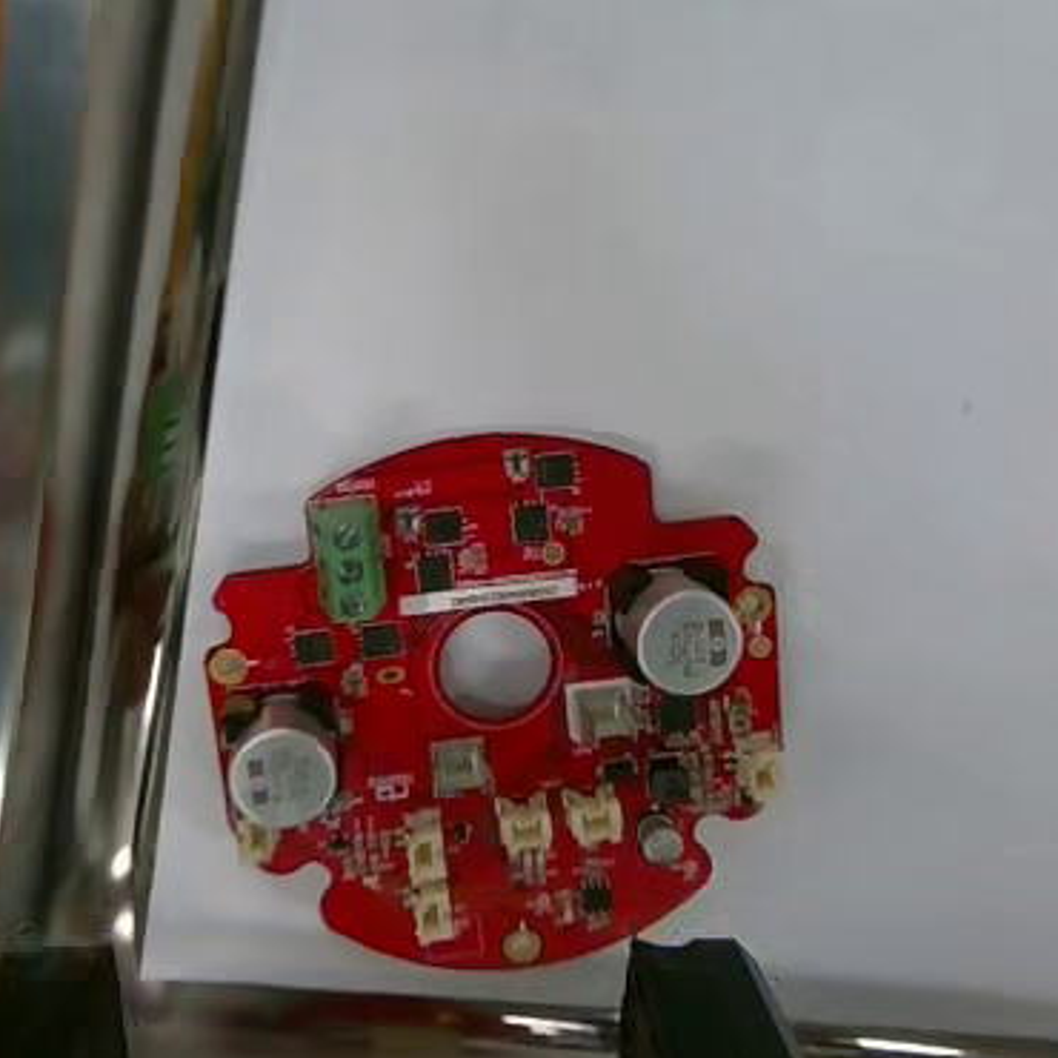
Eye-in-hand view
the circuit board physical width = 9.1 centimeters
range to the circuit board = 18.5 centimeters
